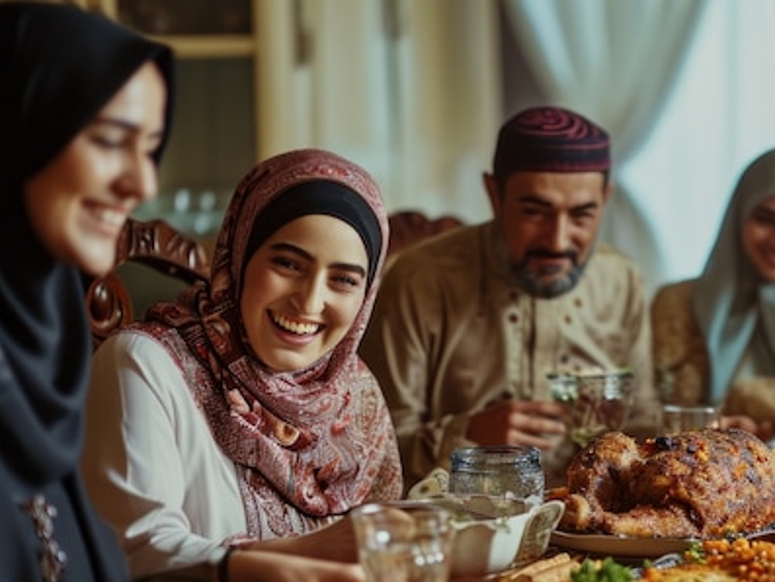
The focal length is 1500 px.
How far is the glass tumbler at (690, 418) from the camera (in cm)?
329.7
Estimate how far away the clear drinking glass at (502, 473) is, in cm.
259.4
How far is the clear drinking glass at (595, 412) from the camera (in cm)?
332.6
